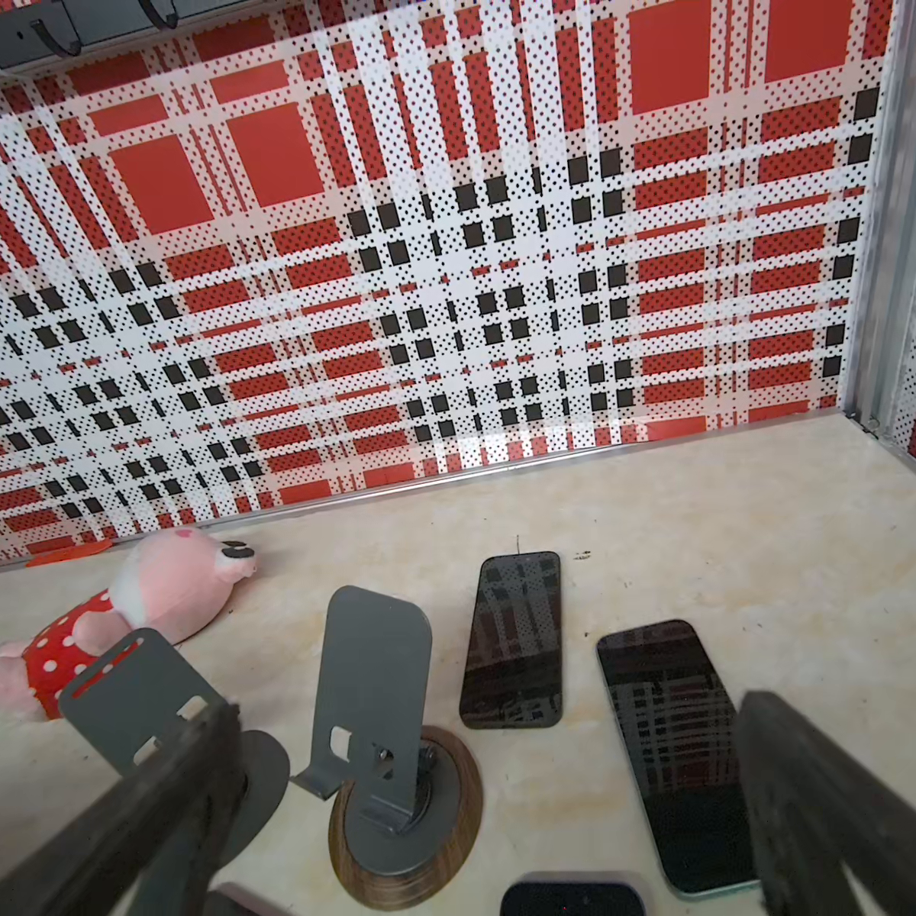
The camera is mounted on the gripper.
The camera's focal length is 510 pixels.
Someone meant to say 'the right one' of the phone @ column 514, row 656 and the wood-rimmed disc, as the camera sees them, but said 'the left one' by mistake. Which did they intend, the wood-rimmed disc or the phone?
the phone

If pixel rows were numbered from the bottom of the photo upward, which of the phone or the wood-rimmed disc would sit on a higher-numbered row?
the phone

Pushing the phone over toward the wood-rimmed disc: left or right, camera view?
left

